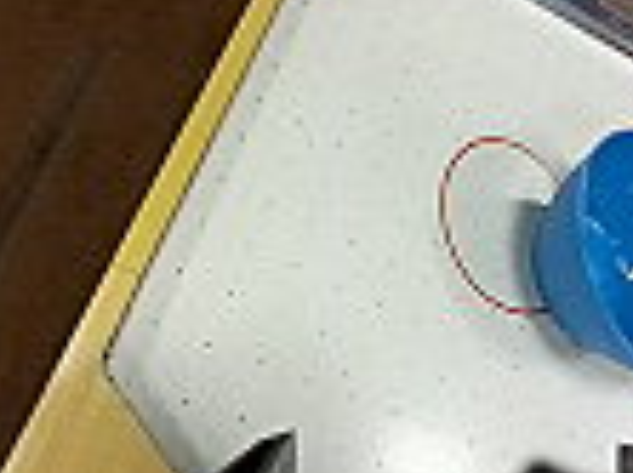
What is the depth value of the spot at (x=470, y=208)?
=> Roughly 32.7 cm
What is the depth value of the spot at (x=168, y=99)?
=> Roughly 108.1 cm
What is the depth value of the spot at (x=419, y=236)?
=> Roughly 30.6 cm
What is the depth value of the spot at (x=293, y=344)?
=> Roughly 25.9 cm
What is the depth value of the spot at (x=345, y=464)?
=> Roughly 25.3 cm
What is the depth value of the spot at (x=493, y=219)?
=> Roughly 33.3 cm
